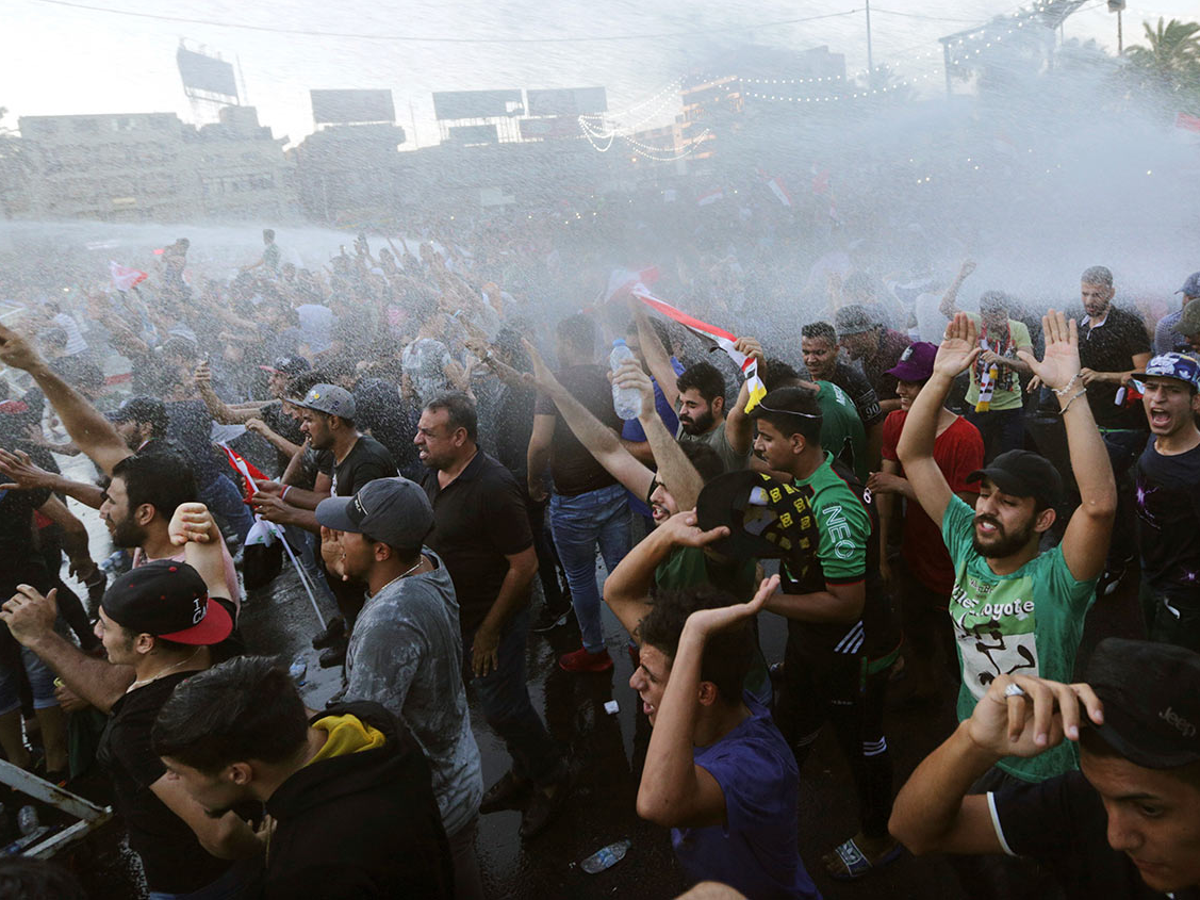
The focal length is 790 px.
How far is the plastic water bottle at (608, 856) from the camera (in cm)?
355.5
